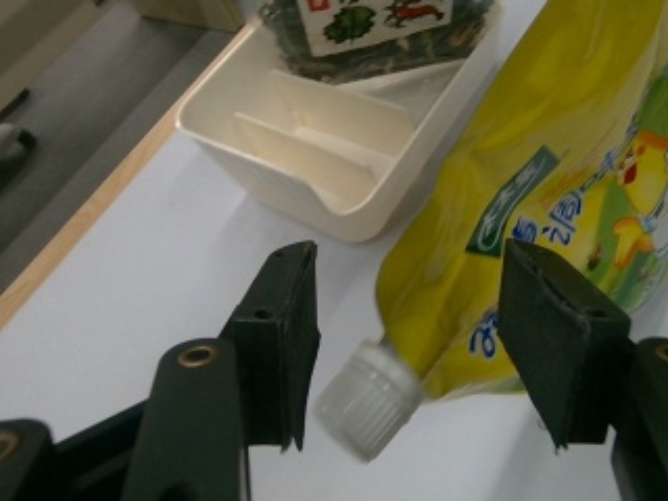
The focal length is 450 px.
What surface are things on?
They are on a white tabletop with a wood-coloured edge.

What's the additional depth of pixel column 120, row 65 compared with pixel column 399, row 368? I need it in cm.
166.0 centimeters

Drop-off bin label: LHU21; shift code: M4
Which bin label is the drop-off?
Bin LHU21

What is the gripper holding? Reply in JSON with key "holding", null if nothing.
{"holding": null}

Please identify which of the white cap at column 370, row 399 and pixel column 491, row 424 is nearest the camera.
the white cap at column 370, row 399

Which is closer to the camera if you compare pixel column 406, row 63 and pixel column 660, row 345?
pixel column 660, row 345

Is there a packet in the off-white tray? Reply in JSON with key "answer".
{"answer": "yes"}

